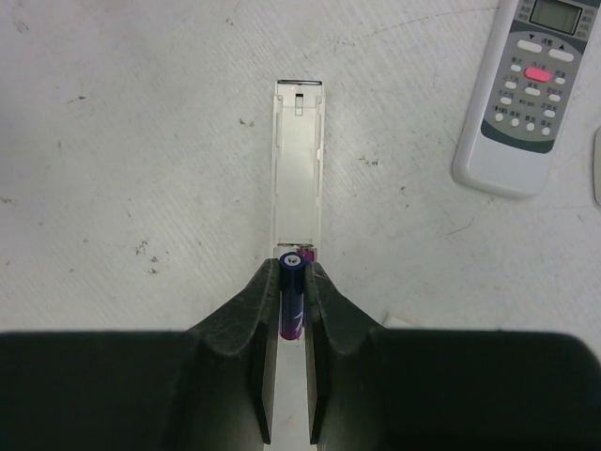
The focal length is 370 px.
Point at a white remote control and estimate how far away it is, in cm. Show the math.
Pixel: (539, 38)
Opposite edges: (479, 76), (567, 103)
Size in pixels = √((567 − 479)² + (103 − 76)²) = 92 px
Actual size ≈ 5.1 cm
Depth = focal length × actual size ÷ size in pixels = 370 × 5.1 ÷ 92 = 20.5 cm
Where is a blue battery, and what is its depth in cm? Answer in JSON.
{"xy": [293, 263], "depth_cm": 13.9}
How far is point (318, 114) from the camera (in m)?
0.223
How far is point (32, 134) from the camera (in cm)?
22.2
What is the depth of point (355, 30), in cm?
22.0
